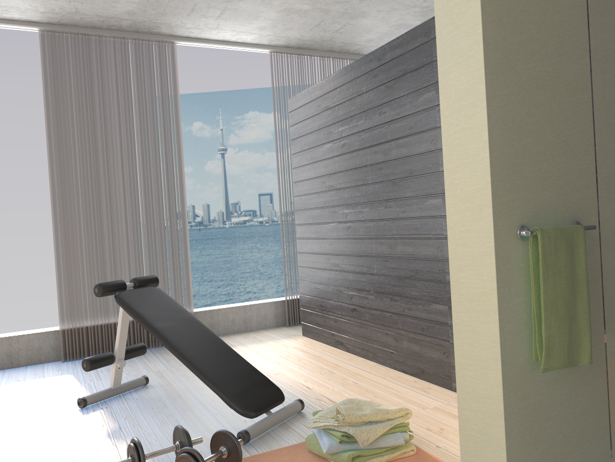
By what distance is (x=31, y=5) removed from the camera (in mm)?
3978

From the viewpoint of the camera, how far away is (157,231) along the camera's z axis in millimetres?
4753

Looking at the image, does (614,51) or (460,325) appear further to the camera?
(460,325)

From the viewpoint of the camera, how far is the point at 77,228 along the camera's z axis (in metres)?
4.44

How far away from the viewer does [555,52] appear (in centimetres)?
168

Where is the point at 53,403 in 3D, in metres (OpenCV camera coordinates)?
(-1.57, 1.07, 3.30)

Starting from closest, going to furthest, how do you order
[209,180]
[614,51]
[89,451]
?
1. [614,51]
2. [89,451]
3. [209,180]

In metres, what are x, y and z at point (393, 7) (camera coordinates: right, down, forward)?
(0.71, -1.86, 4.44)

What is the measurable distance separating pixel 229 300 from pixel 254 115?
39.5 feet

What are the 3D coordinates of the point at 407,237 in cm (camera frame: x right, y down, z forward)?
(63, 4, 337)

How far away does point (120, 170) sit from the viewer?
181 inches

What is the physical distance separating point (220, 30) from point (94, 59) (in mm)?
1098

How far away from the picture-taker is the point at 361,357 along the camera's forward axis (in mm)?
3954

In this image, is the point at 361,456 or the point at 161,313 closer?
the point at 361,456

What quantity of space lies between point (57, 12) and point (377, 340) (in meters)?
3.47

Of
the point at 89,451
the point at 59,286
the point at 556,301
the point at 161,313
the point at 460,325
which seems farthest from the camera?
the point at 59,286

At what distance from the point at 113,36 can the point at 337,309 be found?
3.02m

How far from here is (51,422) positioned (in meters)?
2.97

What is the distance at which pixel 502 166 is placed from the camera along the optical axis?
158cm

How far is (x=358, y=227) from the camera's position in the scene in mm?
3869

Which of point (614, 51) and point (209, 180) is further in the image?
point (209, 180)

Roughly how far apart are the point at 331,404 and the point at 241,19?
321 centimetres

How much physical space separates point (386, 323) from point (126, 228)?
2.43 metres
